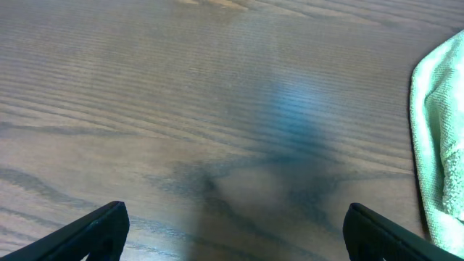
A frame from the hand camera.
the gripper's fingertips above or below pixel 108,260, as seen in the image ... above
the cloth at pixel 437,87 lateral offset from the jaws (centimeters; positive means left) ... -19.6
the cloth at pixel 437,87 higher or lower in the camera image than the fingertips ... higher
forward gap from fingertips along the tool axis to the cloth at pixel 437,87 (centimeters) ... 14.9
